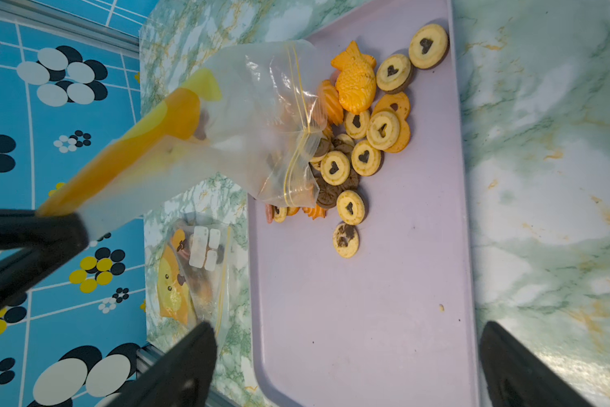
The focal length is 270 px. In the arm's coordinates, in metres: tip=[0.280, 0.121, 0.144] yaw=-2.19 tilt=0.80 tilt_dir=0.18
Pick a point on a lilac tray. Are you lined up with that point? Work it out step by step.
Lilac tray: at (364, 337)
Where the gripper would land if lowered vertically: (450, 265)
Gap right in the picture ≈ -0.076 m
Gap up in the picture ≈ -0.070 m
Picture right, in the arm's axes = (cos(yaw), sin(yaw)) = (cos(-2.19), sin(-2.19)) = (-0.580, -0.814)
Picture up, in the arm's axes = (-sin(yaw), cos(yaw)) = (0.814, -0.580)
Move = gap right · picture right + gap up · picture up = -0.076 · (-0.580, -0.814) + (-0.070) · (0.814, -0.580) = (-0.013, 0.102) m
Target = tip + move = (0.280, 0.121) + (-0.013, 0.102) = (0.267, 0.223) m
Distance to move = √((-0.013)² + 0.102²) = 0.103 m
Lined up (within 0.02 m)? 0.103 ≥ 0.02, so no
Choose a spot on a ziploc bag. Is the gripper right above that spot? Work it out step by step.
Ziploc bag: at (217, 126)
Where the gripper would land if lowered vertically: (450, 265)
Gap right in the picture ≈ -0.124 m
Gap up in the picture ≈ 0.092 m
Picture right, in the arm's axes = (cos(yaw), sin(yaw)) = (cos(-2.19), sin(-2.19)) = (-0.580, -0.814)
Picture up, in the arm's axes = (-sin(yaw), cos(yaw)) = (0.814, -0.580)
Move = gap right · picture right + gap up · picture up = -0.124 · (-0.580, -0.814) + 0.092 · (0.814, -0.580) = (0.147, 0.048) m
Target = tip + move = (0.280, 0.121) + (0.147, 0.048) = (0.427, 0.169) m
Distance to move = √(0.147² + 0.048²) = 0.155 m
Lined up (within 0.02 m)? 0.155 ≥ 0.02, so no
